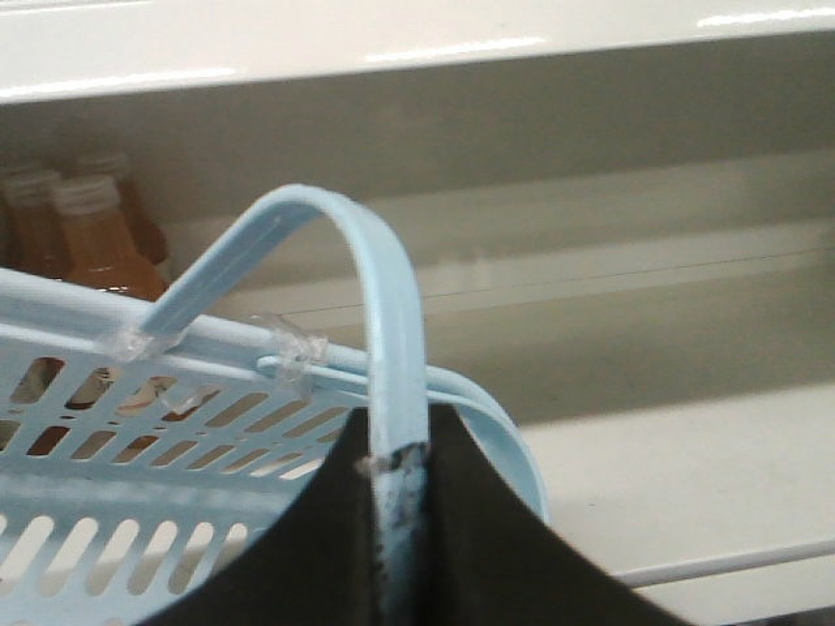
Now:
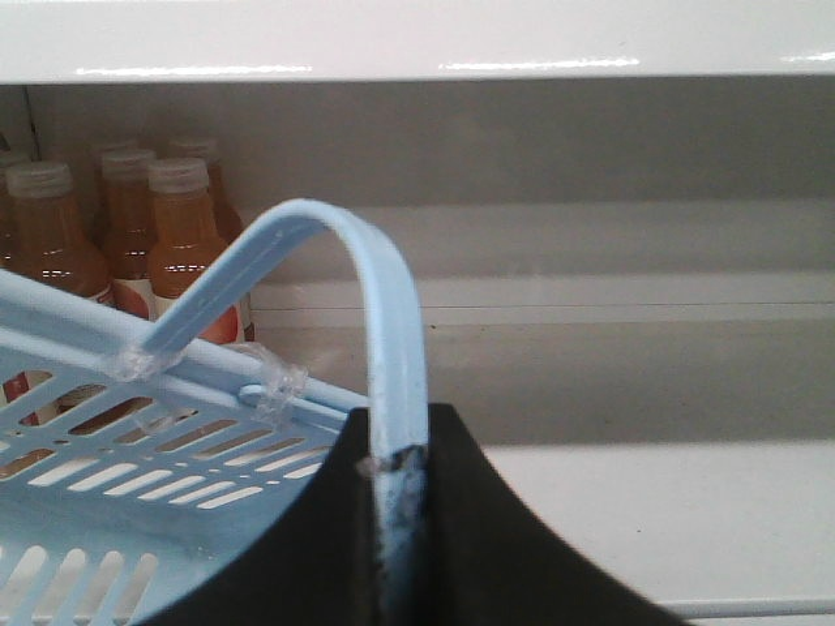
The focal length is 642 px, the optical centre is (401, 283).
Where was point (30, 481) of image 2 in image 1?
out of view
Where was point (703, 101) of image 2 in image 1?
[617, 74]
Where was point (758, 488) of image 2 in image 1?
[701, 448]
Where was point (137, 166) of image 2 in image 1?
[42, 189]
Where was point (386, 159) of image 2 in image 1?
[311, 158]
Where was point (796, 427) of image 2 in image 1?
[733, 383]
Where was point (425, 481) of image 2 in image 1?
on the gripper
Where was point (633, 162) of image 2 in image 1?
[556, 140]
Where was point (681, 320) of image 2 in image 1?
[618, 290]
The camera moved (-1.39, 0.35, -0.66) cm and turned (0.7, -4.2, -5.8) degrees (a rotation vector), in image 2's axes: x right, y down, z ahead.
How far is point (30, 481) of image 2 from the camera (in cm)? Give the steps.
In image 1: out of view, so can't triangulate
Depth ~ 28.4 cm
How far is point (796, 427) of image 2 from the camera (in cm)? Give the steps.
In image 1: (733, 383)
Lens distortion: small
Without the rotation = (733, 383) rotated by (-0.7, 4.2, 5.8) degrees = (783, 432)
Shift in x = 783 - 796 = -13 px
Pixels from centre = 783 - 401 = 382 px
Depth = (focal length * move right - pixels from centre * move ahead) / shift = (642 * (-1.39) - 382 * (-0.66)) / (-13) = (-892.38 - (-252.12)) / (-13) = -640.26 / (-13) = 49.3 cm
